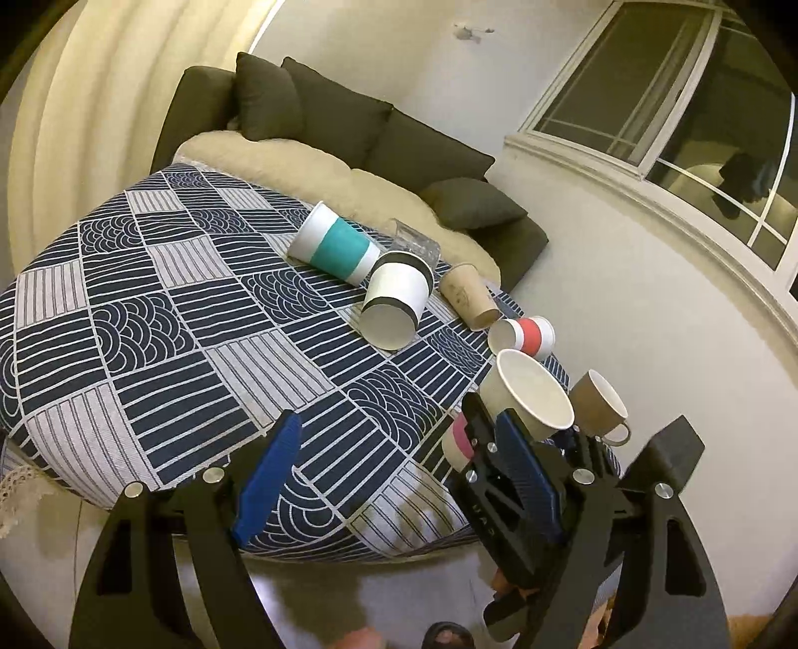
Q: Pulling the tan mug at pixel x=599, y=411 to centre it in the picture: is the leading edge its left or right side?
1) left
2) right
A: 1
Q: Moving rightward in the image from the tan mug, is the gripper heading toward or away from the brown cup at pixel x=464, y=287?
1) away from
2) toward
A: 1
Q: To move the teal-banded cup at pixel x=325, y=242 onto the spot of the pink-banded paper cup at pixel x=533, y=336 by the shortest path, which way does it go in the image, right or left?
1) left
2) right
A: 2
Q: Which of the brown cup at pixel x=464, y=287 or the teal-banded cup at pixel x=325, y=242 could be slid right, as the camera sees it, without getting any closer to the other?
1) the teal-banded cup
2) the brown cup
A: 2
